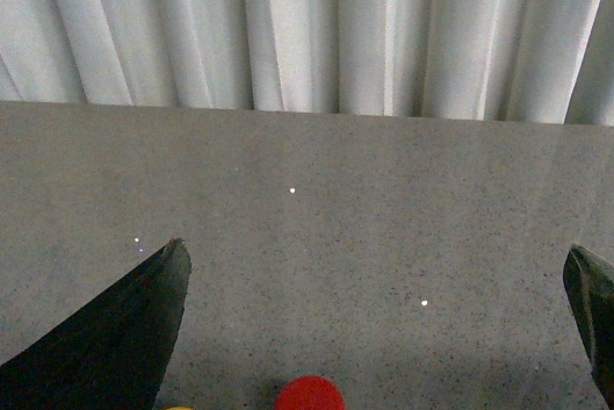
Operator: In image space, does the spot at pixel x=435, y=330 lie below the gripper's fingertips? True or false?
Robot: True
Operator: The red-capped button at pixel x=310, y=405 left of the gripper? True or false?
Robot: True
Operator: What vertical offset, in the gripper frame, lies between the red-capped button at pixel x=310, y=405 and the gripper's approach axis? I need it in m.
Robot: Down: 0.169 meters
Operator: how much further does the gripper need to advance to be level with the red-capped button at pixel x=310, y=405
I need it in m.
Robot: 0.071 meters
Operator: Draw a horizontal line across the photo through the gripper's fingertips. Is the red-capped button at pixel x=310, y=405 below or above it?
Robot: Below
